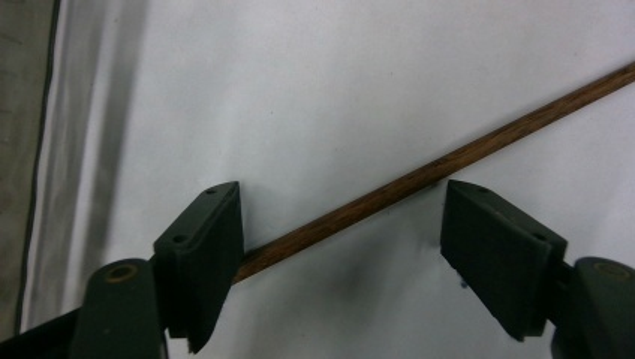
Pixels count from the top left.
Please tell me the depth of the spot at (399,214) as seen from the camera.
4.1 in
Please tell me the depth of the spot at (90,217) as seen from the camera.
4.1 in
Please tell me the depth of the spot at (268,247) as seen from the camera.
4.1 in
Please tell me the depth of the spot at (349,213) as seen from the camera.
4.0 in
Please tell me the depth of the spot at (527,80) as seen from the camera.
3.8 in
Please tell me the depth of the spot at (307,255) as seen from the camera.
4.1 in
